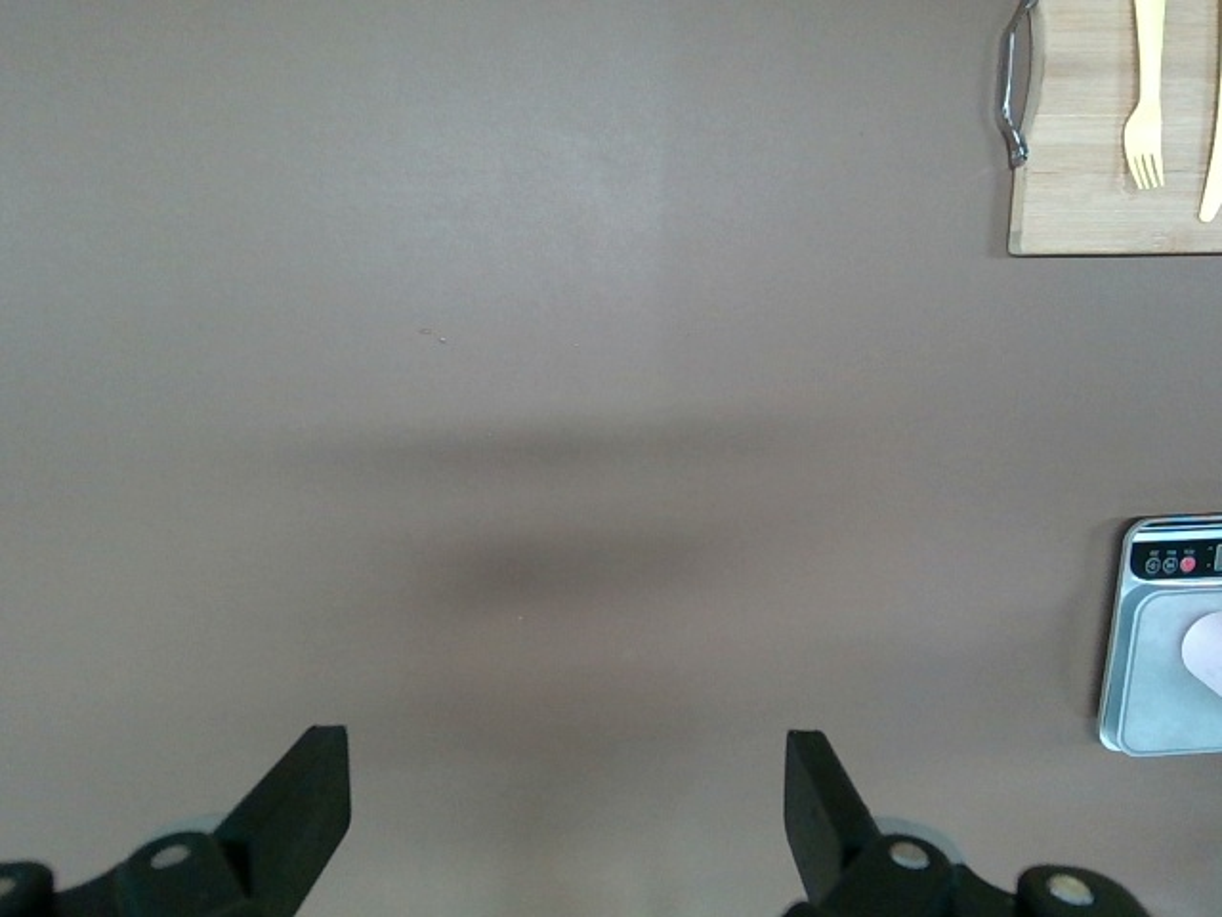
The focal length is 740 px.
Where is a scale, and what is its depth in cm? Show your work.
Pixel: (1159, 669)
Opposite edges: (1159, 518), (1159, 755)
Size in pixels = 755 - 518 = 237 px
Real size ~ 19.7 cm
Distance = focal length * real size / size in pixels = 740 * 19.7 / 237 = 61.5 cm
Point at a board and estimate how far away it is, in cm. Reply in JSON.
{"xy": [1096, 172], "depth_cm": 51.9}
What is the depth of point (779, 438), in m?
0.55
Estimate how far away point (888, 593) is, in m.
0.59
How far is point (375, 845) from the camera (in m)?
0.60
